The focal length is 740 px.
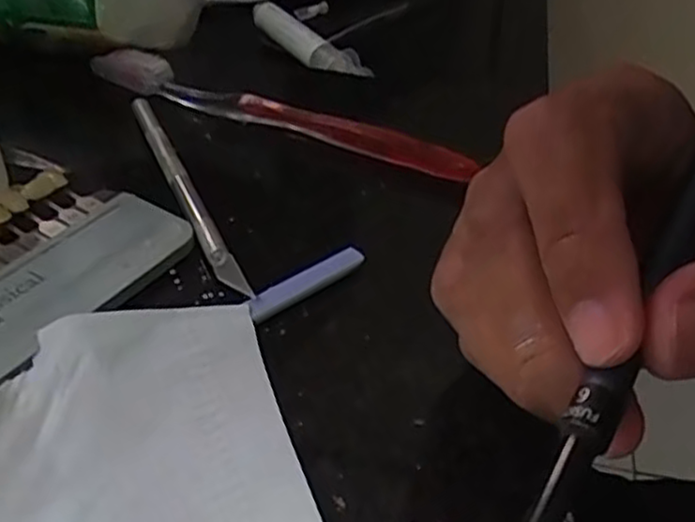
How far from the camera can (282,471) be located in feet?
0.61

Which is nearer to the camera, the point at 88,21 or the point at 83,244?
the point at 83,244

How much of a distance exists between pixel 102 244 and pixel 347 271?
0.08 m

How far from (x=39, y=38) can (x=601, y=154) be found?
30.0 centimetres

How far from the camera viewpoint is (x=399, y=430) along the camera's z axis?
0.20 metres

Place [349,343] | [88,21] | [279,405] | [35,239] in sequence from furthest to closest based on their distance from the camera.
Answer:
[88,21] > [35,239] > [349,343] > [279,405]

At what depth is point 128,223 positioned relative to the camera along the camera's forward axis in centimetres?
25.7

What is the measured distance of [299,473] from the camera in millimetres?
187

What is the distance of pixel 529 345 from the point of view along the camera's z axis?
0.14 metres

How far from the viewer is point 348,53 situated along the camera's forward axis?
0.39 m

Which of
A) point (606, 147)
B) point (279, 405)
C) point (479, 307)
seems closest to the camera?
point (606, 147)

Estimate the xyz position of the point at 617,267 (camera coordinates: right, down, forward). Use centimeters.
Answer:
(4.7, 0.1, 12.7)

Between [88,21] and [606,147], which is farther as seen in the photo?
[88,21]

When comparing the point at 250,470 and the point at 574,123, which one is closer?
the point at 574,123

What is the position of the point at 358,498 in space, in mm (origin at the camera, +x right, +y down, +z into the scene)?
(3, 60, 183)

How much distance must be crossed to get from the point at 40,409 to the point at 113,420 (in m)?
0.02

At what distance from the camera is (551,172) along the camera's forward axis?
0.14 m

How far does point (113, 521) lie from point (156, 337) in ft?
0.18

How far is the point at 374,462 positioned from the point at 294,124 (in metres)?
0.17

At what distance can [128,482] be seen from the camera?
0.602ft

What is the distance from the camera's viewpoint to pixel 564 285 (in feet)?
0.43

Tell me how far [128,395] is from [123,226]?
0.07 m

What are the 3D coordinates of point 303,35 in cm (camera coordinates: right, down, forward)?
(-2.5, -12.6, 41.7)
